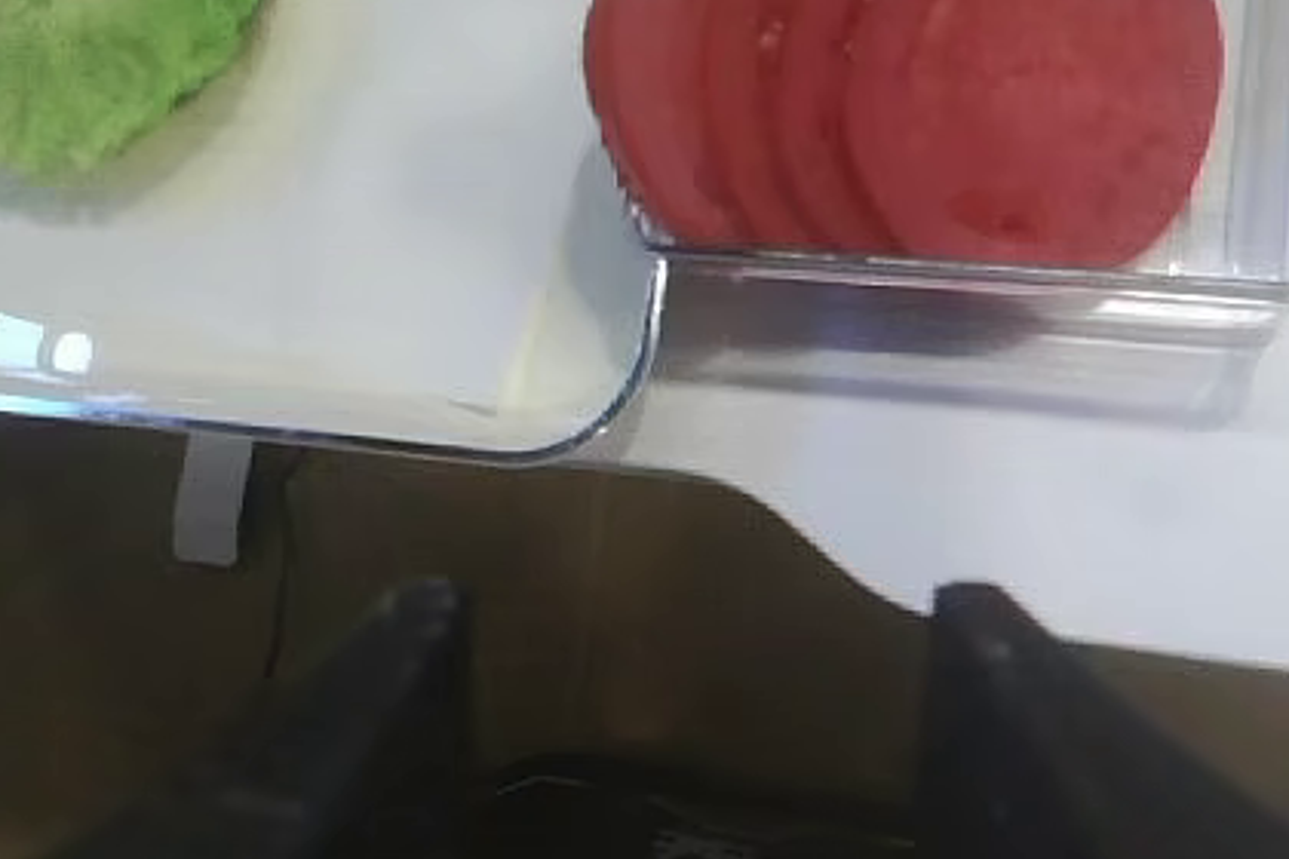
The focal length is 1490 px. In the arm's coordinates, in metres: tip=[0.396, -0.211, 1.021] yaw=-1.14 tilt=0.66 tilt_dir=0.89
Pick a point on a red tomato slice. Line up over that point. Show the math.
Red tomato slice: pixel (1038, 50)
Going straight down, the gripper lands at: (1005, 701)
Gap right in the image ≈ 0.015 m
Gap up in the image ≈ 0.123 m
Image right, in the arm's axes = (cos(yaw), sin(yaw)) = (cos(-1.14), sin(-1.14)) = (0.418, -0.909)
Image up, in the arm's axes = (-sin(yaw), cos(yaw)) = (0.909, 0.418)
Move = gap right * image right + gap up * image up = 0.015 * (0.418, -0.909) + 0.123 * (0.909, 0.418) = (0.118, 0.038) m
New position = tip + move = (0.396, -0.211) + (0.118, 0.038) = (0.514, -0.173) m
Distance to move = sqrt(0.118^2 + 0.038^2) = 0.124 m
Lined up to begin with (within 0.02 m)? 0.124 >= 0.02, so no
